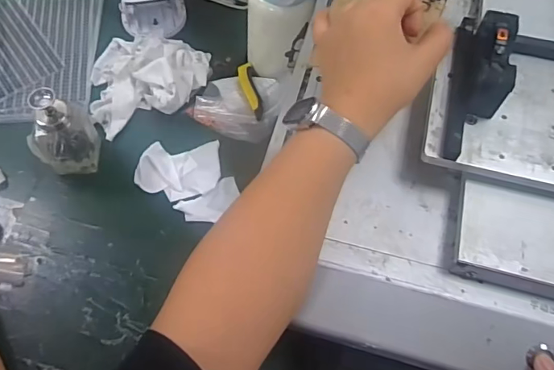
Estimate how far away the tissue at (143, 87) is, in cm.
60.5
